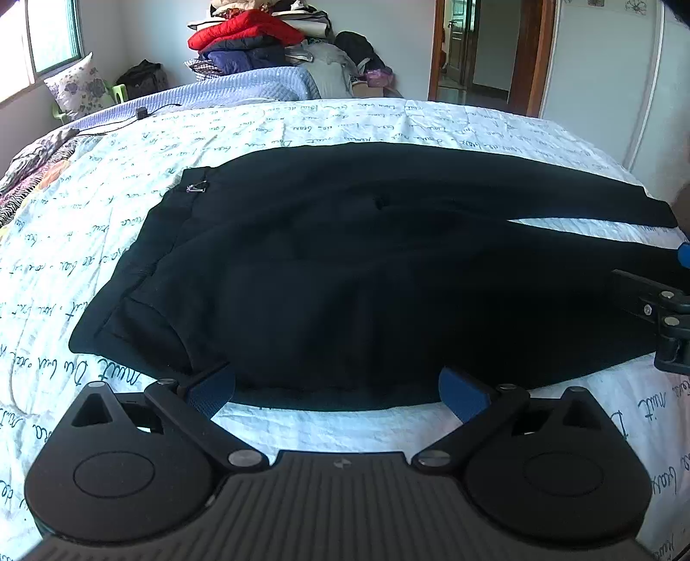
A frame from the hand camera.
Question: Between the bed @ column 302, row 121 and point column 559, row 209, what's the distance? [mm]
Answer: 459 millimeters

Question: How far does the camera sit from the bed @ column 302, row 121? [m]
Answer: 0.540 meters

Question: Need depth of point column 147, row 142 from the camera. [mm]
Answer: 546 millimeters

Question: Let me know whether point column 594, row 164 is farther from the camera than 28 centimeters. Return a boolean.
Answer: True

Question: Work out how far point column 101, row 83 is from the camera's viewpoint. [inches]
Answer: 57.2 inches

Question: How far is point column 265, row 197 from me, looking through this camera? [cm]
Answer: 32.2 centimeters

